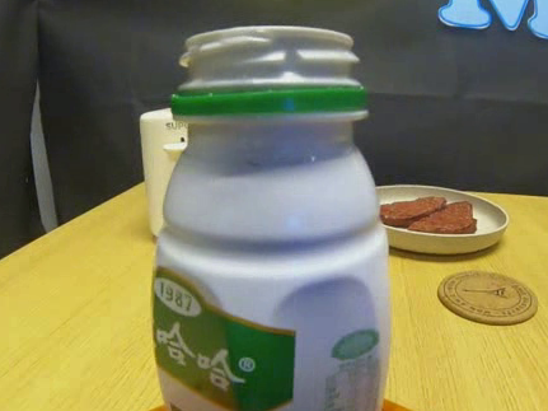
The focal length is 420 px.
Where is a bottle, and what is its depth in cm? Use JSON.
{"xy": [270, 246], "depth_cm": 7.6}
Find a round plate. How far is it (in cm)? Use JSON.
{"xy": [422, 242], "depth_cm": 39.7}
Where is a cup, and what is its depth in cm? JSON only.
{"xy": [163, 134], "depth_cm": 37.9}
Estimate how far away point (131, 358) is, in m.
0.251
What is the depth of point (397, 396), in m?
0.222
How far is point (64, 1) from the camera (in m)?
0.625
